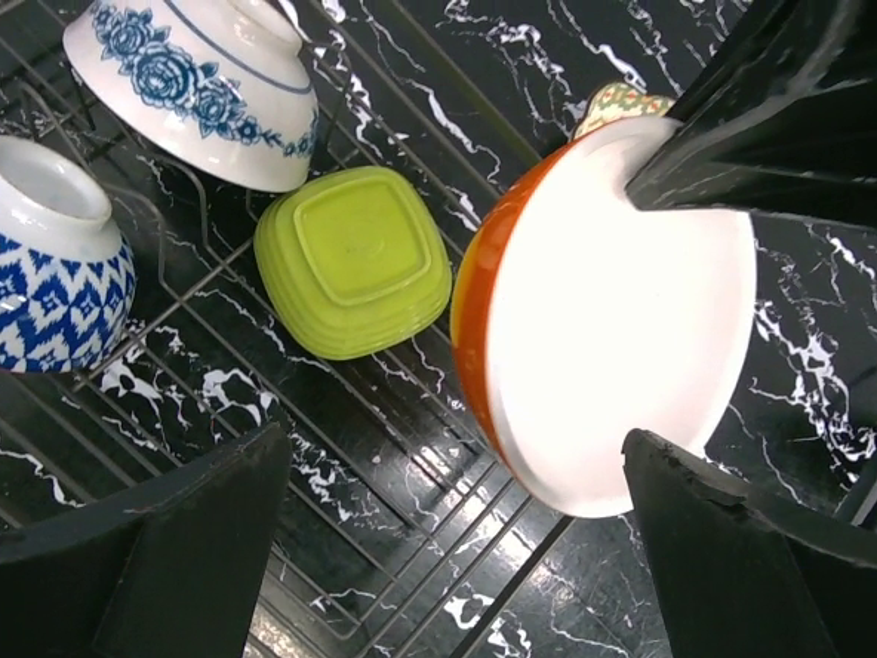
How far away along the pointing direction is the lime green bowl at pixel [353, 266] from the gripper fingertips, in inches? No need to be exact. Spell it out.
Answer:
Six inches.
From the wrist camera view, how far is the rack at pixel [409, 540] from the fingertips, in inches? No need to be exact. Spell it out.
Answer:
Nine inches.
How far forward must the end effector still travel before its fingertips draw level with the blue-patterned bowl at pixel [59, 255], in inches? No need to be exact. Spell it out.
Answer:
Four inches.
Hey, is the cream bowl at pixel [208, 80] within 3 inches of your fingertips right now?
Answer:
No.
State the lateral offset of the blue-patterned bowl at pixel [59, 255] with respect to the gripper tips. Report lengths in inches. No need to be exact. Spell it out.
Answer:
Left by six inches.
